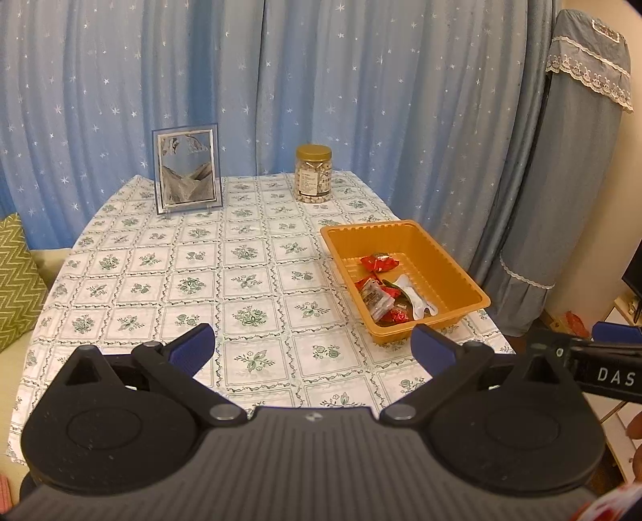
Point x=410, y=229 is 5.4 cm above the table.
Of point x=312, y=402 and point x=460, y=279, point x=460, y=279 is higher.
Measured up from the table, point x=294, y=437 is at 28.7 cm.
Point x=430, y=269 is 2.5 cm above the table.
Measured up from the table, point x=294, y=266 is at 0.0 cm.
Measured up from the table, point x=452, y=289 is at 3.6 cm.
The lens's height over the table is 34.9 cm.
